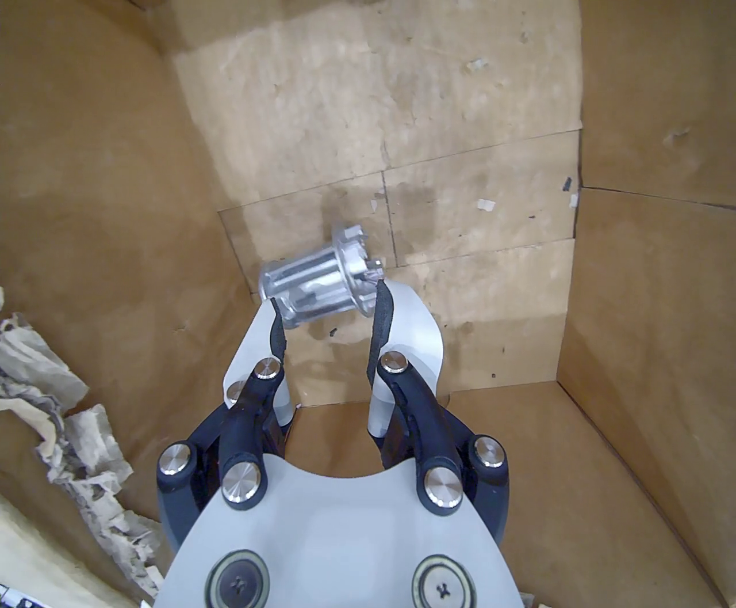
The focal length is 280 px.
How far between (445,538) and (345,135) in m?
0.180

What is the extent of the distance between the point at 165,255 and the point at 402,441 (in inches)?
5.31

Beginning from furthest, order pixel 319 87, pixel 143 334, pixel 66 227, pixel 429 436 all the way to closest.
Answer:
pixel 319 87 > pixel 143 334 > pixel 66 227 > pixel 429 436

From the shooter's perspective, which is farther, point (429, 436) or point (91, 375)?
point (91, 375)

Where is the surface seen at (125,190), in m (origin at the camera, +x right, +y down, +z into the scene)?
(-0.100, -0.046, 0.118)

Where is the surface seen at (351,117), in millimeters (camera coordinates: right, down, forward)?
(-2, -101, 154)

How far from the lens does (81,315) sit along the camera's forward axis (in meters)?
0.094

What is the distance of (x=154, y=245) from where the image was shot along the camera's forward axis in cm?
12.9

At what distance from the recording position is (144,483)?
0.347 feet

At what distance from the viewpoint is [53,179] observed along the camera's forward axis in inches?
3.53

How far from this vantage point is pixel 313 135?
0.160 metres

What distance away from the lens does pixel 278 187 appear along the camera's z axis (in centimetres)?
17.4

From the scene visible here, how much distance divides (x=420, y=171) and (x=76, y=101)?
6.31 inches

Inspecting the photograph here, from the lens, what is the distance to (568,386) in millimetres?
199

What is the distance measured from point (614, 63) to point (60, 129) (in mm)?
231

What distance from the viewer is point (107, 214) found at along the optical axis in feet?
0.357

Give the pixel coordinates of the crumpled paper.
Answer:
(68,415)

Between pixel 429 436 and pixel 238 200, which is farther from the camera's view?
pixel 238 200
